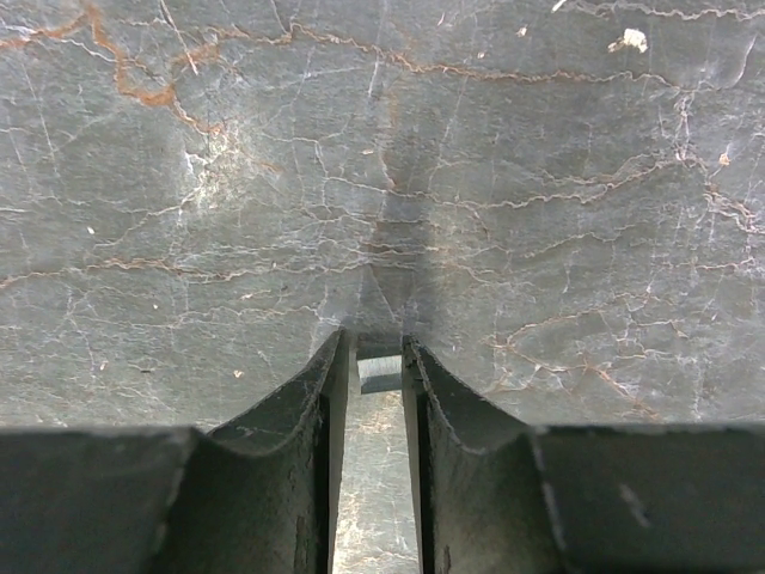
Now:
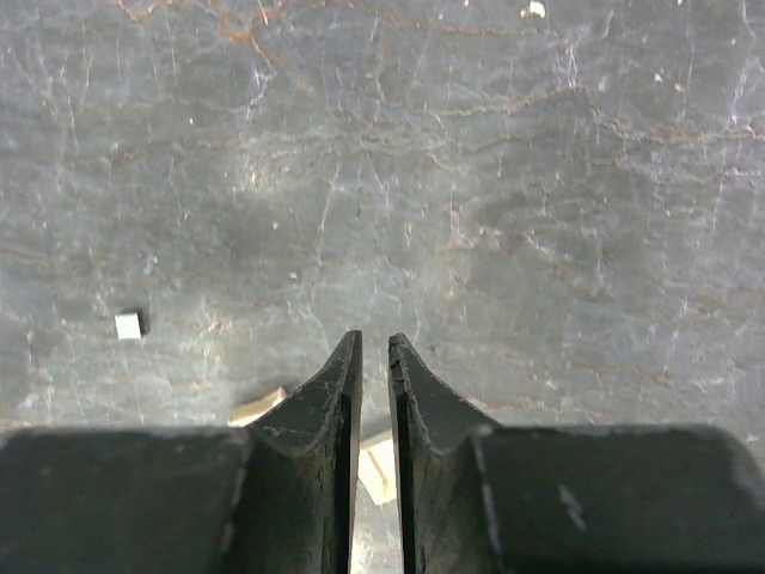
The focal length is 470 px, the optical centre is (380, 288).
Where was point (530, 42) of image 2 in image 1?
[620, 93]
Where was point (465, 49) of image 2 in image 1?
[520, 107]
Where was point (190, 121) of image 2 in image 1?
[89, 230]
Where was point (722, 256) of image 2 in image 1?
out of view
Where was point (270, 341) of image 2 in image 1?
hidden
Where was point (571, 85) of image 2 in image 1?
[679, 158]
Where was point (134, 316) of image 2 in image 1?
hidden
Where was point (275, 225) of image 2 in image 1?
[238, 373]
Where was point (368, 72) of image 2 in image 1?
[367, 147]
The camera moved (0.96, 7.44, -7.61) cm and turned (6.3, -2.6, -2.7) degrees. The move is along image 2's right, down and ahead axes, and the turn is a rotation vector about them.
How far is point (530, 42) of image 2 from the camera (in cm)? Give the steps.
Match in image 1: (620, 93)
Lens distortion: small
Without the rotation = (620, 93) rotated by (-6.3, 2.6, 2.7) degrees = (646, 159)
Shift in y = 159 − 42 = 117 px
Pixels from centre = 159 − 288 = -129 px
Depth = (focal length × move down − pixels from centre × move ahead) / shift = (470 × 7.44 − (-129) × (-7.61)) / 117 = (3496.8 − 981.69) / 117 = 2515.11 / 117 = 21.5 cm
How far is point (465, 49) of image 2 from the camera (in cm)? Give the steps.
Match in image 1: (520, 107)
Lens distortion: small
Without the rotation = (520, 107) rotated by (-6.3, 2.6, 2.7) degrees = (545, 169)
Shift in y = 169 − 49 = 120 px
Pixels from centre = 169 − 288 = -119 px
Depth = (focal length × move down − pixels from centre × move ahead) / shift = (470 × 7.44 − (-119) × (-7.61)) / 120 = (3496.8 − 905.59) / 120 = 2591.21 / 120 = 21.6 cm
